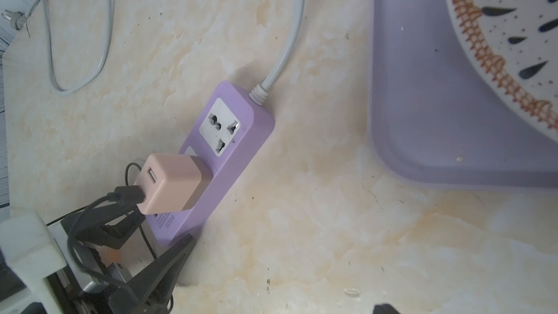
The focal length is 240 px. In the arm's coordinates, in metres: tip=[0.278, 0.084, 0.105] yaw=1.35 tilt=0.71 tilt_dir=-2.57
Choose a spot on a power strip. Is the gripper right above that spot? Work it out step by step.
Power strip: pixel (254, 130)
Spot straight below the gripper: (339, 243)
Error right in the picture ≈ -0.059 m
Error up in the picture ≈ 0.078 m
Picture right, in the arm's axes = (cos(yaw), sin(yaw)) = (cos(1.35), sin(1.35)) = (0.219, 0.976)
Picture up, in the arm's axes = (-sin(yaw), cos(yaw)) = (-0.976, 0.219)
Move = error right × picture right + error up × picture up = -0.059 × (0.219, 0.976) + 0.078 × (-0.976, 0.219) = (-0.089, -0.041) m
Goal = tip + move = (0.278, 0.084) + (-0.089, -0.041) = (0.189, 0.043) m
Distance to move = √((-0.089)² + (-0.041)²) = 0.098 m
Lined up (within 0.02 m)? 0.098 ≥ 0.02, so no
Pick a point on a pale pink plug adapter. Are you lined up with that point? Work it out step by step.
Pale pink plug adapter: pixel (171, 182)
Spot straight below the gripper: (339, 243)
Error right in the picture ≈ -0.099 m
Error up in the picture ≈ 0.040 m
Picture right, in the arm's axes = (cos(yaw), sin(yaw)) = (cos(1.35), sin(1.35)) = (0.219, 0.976)
Picture up, in the arm's axes = (-sin(yaw), cos(yaw)) = (-0.976, 0.219)
Move = error right × picture right + error up × picture up = -0.099 × (0.219, 0.976) + 0.040 × (-0.976, 0.219) = (-0.061, -0.088) m
Goal = tip + move = (0.278, 0.084) + (-0.061, -0.088) = (0.217, -0.004) m
Distance to move = √((-0.061)² + (-0.088)²) = 0.107 m
Lined up (within 0.02 m)? 0.107 ≥ 0.02, so no
